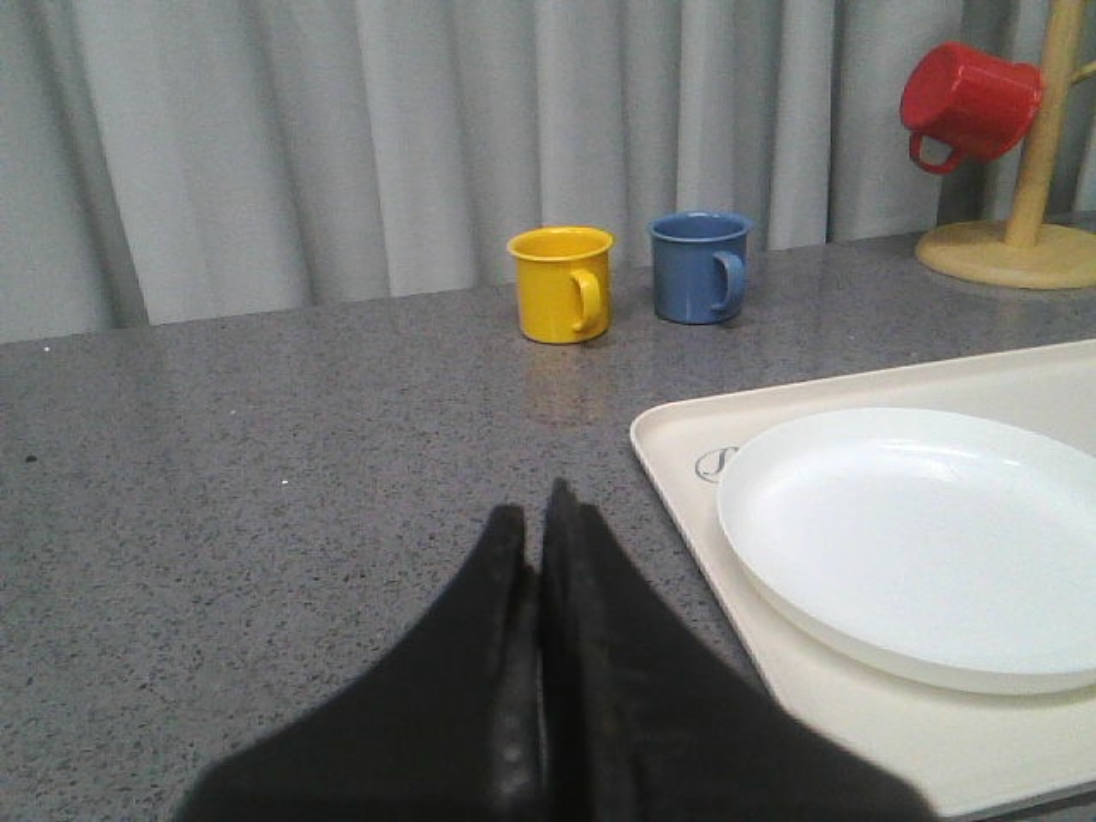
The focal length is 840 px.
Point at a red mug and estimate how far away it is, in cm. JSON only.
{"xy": [968, 98], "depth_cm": 61.3}
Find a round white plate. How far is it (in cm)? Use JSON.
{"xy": [922, 540], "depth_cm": 37.9}
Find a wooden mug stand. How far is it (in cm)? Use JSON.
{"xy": [1021, 252], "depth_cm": 69.6}
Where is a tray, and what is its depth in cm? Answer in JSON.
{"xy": [983, 754], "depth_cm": 28.0}
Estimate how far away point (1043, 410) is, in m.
0.482
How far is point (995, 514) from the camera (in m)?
0.392
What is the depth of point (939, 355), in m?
0.561
